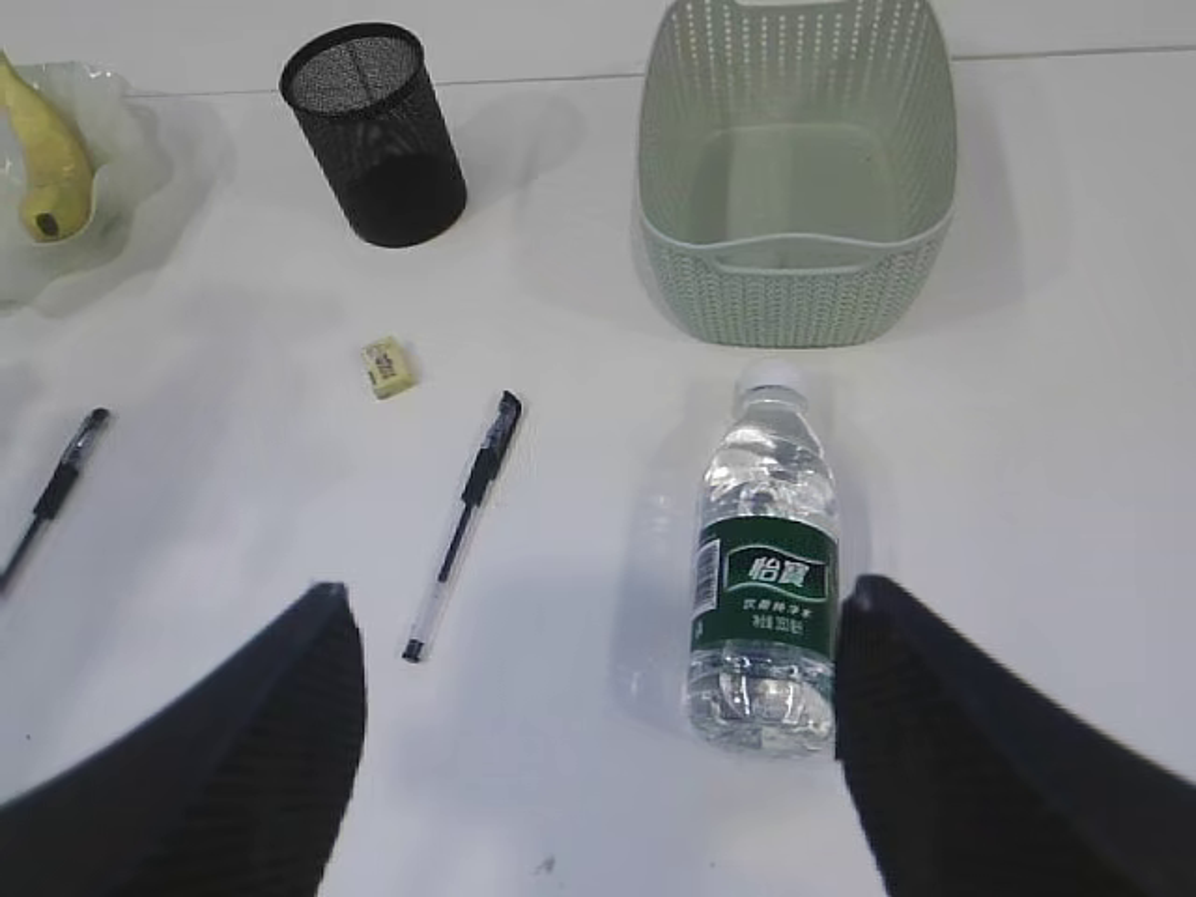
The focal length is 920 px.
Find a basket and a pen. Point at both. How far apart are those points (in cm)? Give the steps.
Basket: at (798, 122), depth ~ 57.8 cm
Pen: at (496, 443), depth ~ 47.6 cm
Offset in the image plane ~ 26.7 cm
Depth offset = 57.8 - 47.6 = 10.2 cm
Straight-line distance = sqrt(offset in the image plane**2 + depth offset**2) = sqrt(26.7**2 + 10.2**2) = 28.6 cm
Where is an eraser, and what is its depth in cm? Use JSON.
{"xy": [387, 369], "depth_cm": 50.9}
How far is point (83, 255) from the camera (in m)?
0.608
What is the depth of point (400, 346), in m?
0.531
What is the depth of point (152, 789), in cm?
7.3
